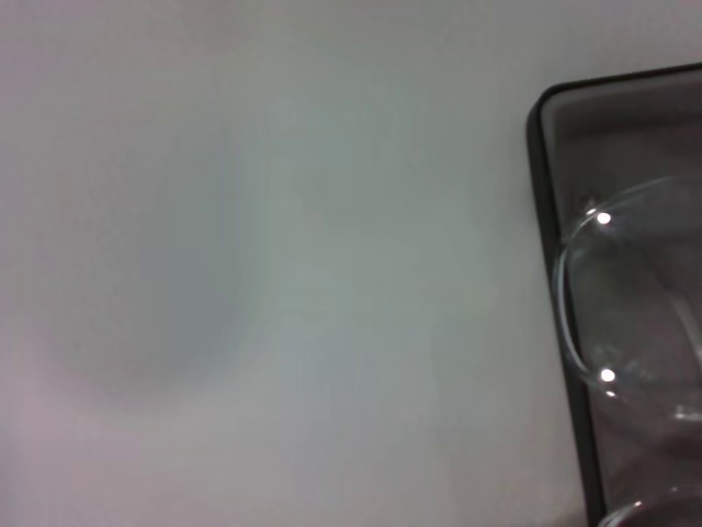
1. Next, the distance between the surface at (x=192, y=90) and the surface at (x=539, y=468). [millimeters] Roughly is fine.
About 149 mm apart.
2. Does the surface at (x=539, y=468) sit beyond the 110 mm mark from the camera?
yes
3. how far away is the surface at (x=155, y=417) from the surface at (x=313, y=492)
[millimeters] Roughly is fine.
My estimate is 51 mm.
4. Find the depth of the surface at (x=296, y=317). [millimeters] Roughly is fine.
That's 195 mm.
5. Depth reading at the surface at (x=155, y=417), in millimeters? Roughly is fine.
Around 194 mm.
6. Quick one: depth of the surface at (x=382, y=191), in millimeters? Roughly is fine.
The camera is 195 mm from the surface at (x=382, y=191).
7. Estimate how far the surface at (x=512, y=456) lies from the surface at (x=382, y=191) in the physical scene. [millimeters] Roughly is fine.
Roughly 85 mm.
